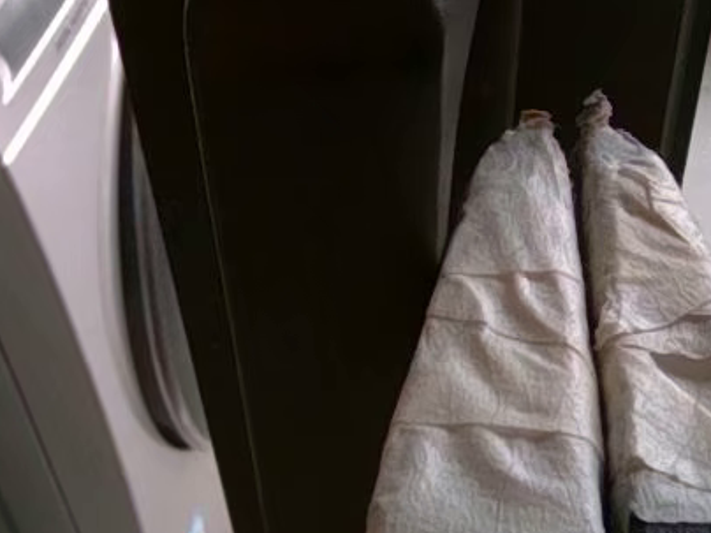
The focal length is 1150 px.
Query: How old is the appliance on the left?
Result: I can't tell its age from a photo.
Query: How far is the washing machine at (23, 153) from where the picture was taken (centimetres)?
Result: 65.4 centimetres
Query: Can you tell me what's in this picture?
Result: Two gripper fingers wrapped in wrinkled whitish material are in front of a dark panel, with a pale front-loading machine with a round door on the left.
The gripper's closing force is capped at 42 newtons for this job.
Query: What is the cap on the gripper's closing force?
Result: 42 newtons
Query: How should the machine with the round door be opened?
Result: Gently, by the door's edge
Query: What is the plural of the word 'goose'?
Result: Geese
